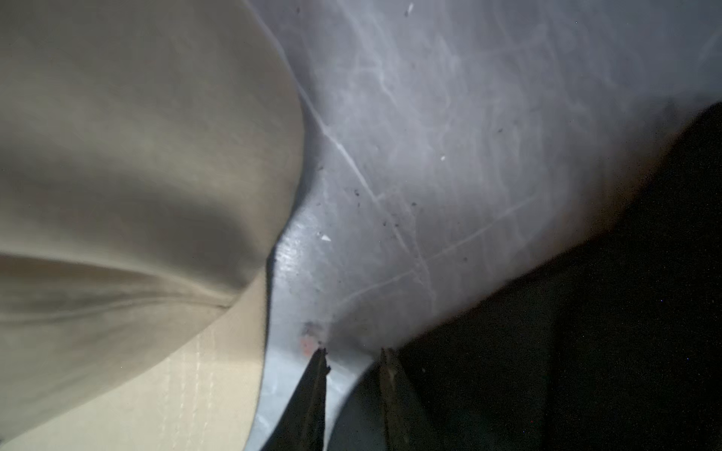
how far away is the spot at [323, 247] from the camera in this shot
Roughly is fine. It's roughly 9cm from the lens.
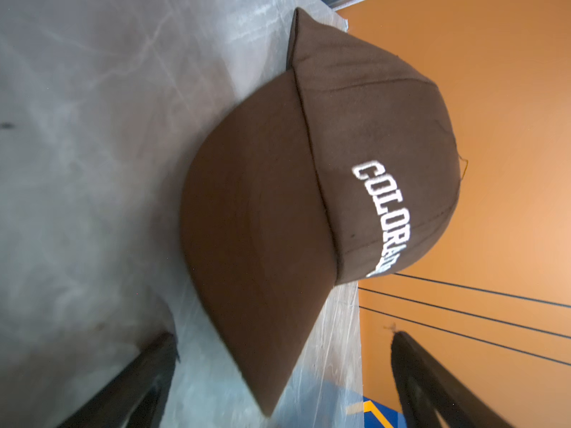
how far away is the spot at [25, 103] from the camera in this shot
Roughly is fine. It's roughly 6cm from the lens.
